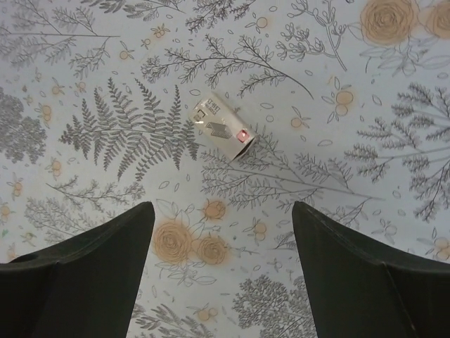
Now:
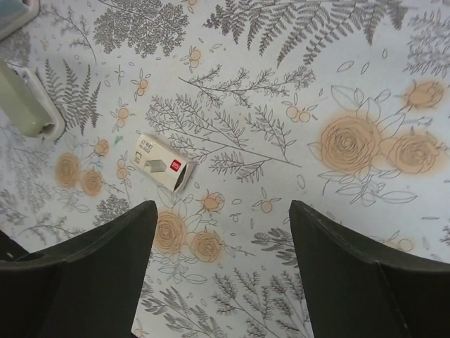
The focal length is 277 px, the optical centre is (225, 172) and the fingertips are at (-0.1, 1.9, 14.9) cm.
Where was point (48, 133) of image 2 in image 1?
out of view
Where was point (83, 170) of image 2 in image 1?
out of view
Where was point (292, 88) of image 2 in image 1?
[131, 199]
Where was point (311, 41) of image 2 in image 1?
[139, 163]
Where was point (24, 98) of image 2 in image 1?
out of view
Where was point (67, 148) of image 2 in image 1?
out of view
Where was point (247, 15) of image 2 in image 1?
[91, 135]
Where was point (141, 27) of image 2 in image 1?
[7, 135]
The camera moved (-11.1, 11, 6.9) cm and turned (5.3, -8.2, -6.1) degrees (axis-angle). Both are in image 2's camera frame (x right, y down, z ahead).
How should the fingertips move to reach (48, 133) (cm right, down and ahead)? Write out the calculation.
In image 1: out of view, so can't triangulate
Depth by eye ≈ 30.6 cm
Right of the camera = (x - centre x) × depth / focal length = (48 - 225) × 30.6 / 277 = -19.6 cm
Down from the camera = (y - centre y) × depth / focal length = (133 - 172) × 30.6 / 277 = -4.3 cm
Offset = (right, down, depth) - fingertips = (-19.6, -4.3, 30.6) - (-0.1, 1.9, 14.9) = (-19.5, -6.2, 15.7) cm
Between the fingers? no
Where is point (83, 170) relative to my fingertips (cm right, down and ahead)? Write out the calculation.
In image 1: out of view, so can't triangulate
Depth by eye ≈ 29.8 cm
Right of the camera ≈ -15.4 cm
Down from the camera ≈ -0.1 cm
Offset = (right, down, depth) - fingertips = (-15.4, -0.1, 29.8) - (-0.1, 1.9, 14.9) = (-15.3, -2.0, 14.9) cm
Between the fingers? no
